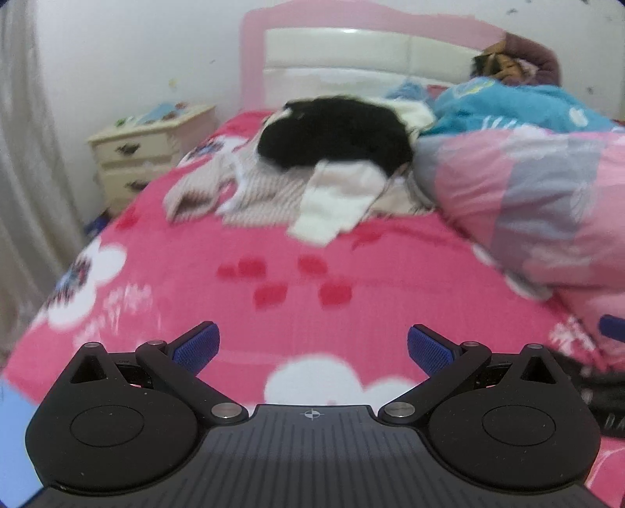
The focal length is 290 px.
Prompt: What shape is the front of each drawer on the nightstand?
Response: rectangular

Prompt: Please report the distance between the lens and the black garment at <335, 132>. Round it.
Response: 0.52 m.

Prompt: Which one is less deep in the scene, the surface at <405, 315> or the surface at <215, 85>?
Response: The surface at <405, 315>.

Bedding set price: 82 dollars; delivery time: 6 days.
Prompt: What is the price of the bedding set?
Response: The bedding set costs 82 dollars.

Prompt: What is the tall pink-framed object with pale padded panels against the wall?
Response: a headboard

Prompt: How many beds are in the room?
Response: one

Prompt: How far is the white garment at <335, 199> from me, looking through this camera? Round it.
Response: 0.52 m.

Prompt: How far is the spot at <219, 187> from me, looking through this camera? Round it.
Response: 0.59 m.

